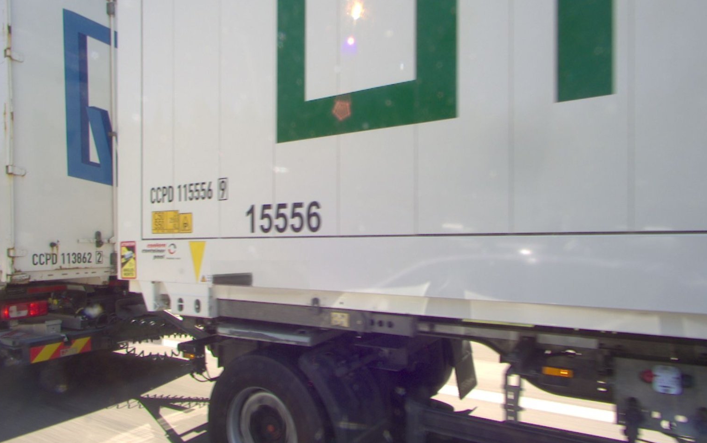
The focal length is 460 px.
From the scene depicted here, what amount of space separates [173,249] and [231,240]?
2.32 meters

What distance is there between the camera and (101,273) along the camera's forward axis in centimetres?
393

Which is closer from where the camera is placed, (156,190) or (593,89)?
(593,89)

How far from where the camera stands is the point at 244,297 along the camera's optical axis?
2507 mm

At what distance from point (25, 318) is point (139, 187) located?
161 cm

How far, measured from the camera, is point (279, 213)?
7.98 feet

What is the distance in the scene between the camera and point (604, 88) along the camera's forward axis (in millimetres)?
1788

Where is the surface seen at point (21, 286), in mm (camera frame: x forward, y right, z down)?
(3688, -2837, 533)

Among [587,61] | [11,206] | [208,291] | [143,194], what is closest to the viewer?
[587,61]

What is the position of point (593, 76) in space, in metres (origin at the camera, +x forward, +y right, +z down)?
(1.80, 0.89, -0.52)

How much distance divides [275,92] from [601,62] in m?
1.51

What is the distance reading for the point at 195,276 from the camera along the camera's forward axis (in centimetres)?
271

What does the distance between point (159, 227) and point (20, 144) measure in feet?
4.40

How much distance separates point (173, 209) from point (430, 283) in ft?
11.2

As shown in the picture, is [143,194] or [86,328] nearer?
[86,328]

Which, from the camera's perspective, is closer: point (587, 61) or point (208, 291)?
point (587, 61)

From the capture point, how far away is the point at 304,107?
2387 mm

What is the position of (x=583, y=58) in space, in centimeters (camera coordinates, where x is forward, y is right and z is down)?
(178, 85, -58)

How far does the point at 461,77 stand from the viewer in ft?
6.53

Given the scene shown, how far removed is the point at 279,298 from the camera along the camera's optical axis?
7.90 feet

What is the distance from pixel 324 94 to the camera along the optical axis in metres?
2.35

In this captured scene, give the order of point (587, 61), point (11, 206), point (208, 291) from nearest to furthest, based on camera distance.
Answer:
point (587, 61) → point (208, 291) → point (11, 206)

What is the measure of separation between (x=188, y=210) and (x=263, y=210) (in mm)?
588
